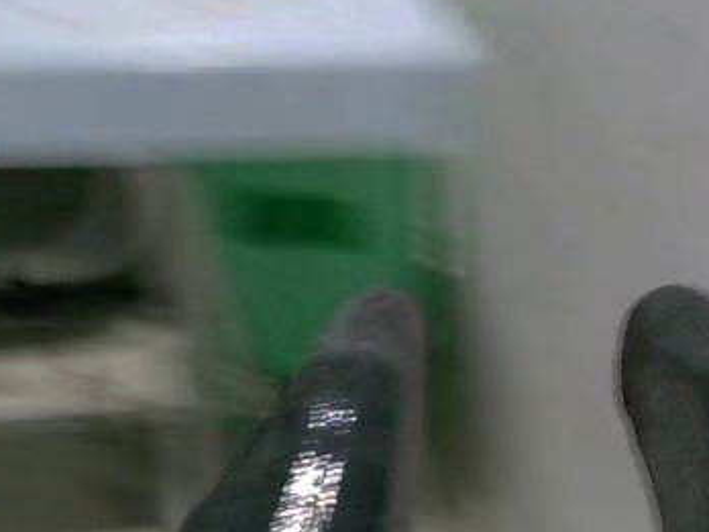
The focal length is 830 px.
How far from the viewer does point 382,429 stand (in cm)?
6.8

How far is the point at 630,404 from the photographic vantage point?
3.79 inches

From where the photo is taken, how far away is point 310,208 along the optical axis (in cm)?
90.3

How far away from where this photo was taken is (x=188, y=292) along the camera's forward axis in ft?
2.569
